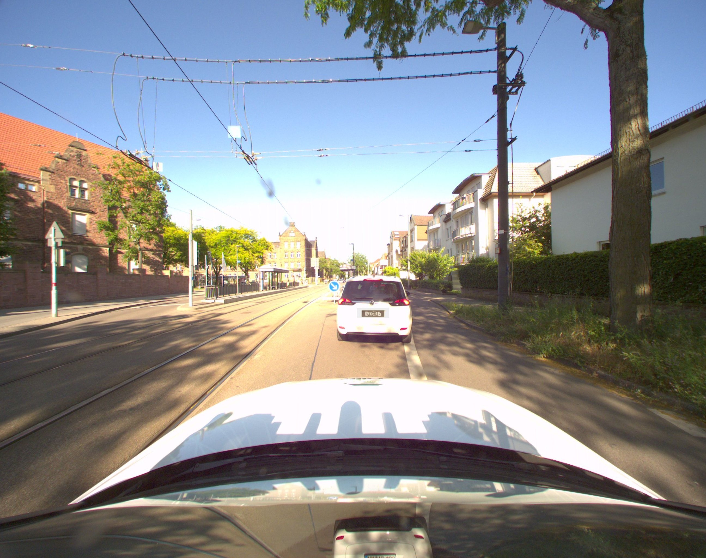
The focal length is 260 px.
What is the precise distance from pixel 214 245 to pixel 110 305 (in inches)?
1597

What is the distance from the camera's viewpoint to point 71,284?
58.8ft

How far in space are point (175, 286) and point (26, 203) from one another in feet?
52.9

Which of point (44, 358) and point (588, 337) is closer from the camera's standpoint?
point (588, 337)

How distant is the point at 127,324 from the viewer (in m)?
9.86

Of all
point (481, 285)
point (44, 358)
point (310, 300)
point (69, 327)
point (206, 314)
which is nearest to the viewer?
point (44, 358)

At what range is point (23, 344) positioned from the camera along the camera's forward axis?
6.95 meters

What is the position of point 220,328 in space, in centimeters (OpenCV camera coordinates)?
(-450, 166, 864)

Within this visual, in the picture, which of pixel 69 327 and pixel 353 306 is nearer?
pixel 353 306

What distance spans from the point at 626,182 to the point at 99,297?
29037 mm

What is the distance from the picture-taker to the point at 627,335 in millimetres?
4372

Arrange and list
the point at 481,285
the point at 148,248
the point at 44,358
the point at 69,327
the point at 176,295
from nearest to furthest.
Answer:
the point at 44,358, the point at 69,327, the point at 481,285, the point at 176,295, the point at 148,248

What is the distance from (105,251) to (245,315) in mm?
33817

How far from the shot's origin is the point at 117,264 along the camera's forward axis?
34062 mm

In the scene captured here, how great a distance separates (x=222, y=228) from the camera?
58.6 metres

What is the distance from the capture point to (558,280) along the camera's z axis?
10.2 meters

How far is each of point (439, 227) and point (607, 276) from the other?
32.0m

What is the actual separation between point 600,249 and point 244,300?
81.3 feet

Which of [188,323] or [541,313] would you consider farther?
[188,323]

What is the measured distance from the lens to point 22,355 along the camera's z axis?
19.3ft

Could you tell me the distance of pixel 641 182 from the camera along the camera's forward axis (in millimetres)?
4409

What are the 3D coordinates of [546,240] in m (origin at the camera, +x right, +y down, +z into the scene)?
(14.22, -2.74, 19.90)

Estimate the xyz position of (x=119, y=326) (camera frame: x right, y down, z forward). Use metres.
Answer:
(-8.41, 1.72, 9.33)
